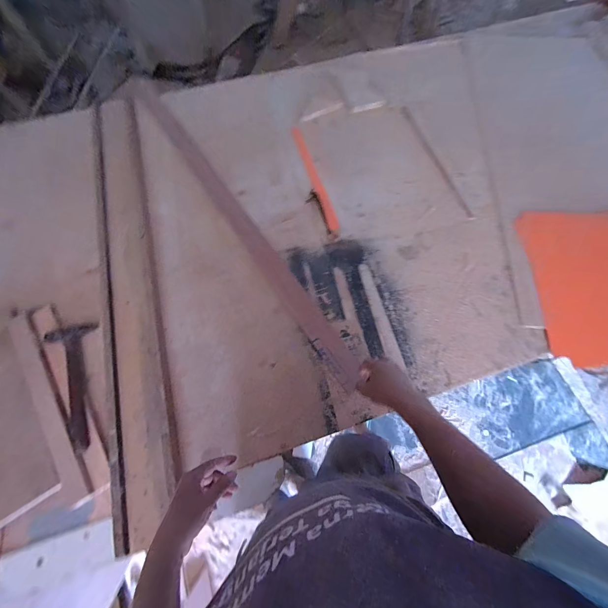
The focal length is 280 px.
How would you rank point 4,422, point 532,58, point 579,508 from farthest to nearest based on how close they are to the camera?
point 579,508
point 532,58
point 4,422

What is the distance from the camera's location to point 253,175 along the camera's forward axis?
85.2cm

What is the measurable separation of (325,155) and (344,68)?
0.444m

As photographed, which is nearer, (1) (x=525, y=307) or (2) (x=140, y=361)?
(2) (x=140, y=361)

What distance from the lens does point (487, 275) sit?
0.745 meters

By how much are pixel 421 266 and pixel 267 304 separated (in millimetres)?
420

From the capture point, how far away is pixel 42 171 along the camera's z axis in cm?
98.9

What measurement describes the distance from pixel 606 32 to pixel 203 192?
1.648 meters

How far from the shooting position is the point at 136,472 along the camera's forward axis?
0.565 meters

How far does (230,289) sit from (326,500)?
52.9 centimetres

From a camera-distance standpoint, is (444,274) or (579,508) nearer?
(444,274)

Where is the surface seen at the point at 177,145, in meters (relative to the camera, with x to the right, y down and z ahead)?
(-0.400, -0.501, 0.886)

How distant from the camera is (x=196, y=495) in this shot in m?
0.425

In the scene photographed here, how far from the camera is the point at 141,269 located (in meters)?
0.707

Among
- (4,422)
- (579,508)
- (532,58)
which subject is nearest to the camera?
(4,422)

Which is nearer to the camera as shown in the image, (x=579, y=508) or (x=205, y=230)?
(x=205, y=230)

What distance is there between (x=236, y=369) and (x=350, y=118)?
892 mm

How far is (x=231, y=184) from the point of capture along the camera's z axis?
0.838 meters

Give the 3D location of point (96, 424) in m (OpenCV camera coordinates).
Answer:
(-0.439, 0.256, 0.591)

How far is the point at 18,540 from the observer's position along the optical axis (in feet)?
1.743

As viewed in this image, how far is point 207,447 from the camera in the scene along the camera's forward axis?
0.598 meters

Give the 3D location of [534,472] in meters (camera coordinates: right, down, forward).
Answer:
(1.042, 0.764, 1.262)

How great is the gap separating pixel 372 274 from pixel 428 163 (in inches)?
17.11
